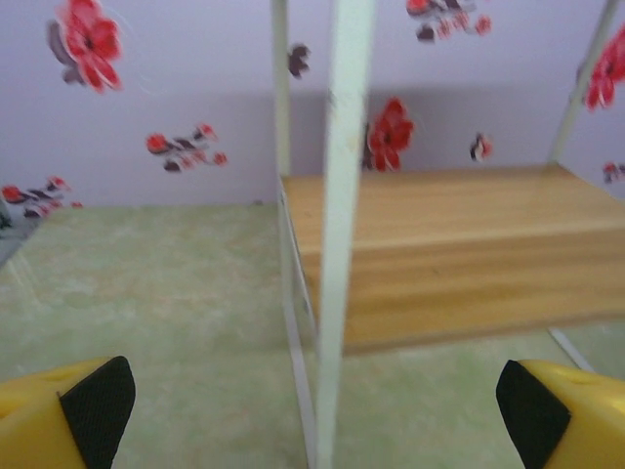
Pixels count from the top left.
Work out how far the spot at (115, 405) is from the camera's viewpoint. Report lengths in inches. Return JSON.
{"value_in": 3}

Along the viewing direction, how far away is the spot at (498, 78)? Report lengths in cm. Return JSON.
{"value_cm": 55}

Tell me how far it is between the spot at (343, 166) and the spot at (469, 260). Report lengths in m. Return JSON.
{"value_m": 0.16}

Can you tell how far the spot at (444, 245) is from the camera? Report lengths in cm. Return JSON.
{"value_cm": 27}

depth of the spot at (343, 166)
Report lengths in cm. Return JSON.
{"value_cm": 14}

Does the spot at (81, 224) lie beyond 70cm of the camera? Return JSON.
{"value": false}

